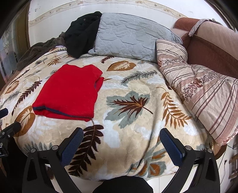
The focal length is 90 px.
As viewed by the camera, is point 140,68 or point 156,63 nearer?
point 140,68

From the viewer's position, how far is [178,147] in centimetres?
6.6

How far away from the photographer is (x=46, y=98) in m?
0.177

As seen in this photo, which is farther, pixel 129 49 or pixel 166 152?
pixel 129 49

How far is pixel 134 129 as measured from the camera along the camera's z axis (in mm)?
216

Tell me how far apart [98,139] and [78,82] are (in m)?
0.168

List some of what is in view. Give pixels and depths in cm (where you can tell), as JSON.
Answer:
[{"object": "grey quilted pillow", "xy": [131, 38], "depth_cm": 48.3}, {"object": "striped floral quilt", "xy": [201, 89]}, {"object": "brown sofa", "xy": [212, 49]}]

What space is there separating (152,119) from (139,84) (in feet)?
0.554

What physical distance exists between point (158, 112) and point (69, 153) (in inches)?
9.08

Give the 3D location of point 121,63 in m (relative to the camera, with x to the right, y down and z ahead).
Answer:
(0.005, -0.211, 0.479)

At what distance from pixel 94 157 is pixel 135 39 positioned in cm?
62.8

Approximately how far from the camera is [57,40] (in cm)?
54.8

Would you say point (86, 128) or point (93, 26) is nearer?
point (86, 128)

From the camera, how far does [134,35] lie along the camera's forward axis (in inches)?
18.84

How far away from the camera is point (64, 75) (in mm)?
256

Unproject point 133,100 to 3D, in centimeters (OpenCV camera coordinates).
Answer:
(4.0, -0.2, 28.6)

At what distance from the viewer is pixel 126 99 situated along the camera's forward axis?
28.8 cm

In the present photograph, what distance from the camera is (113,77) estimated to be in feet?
1.235
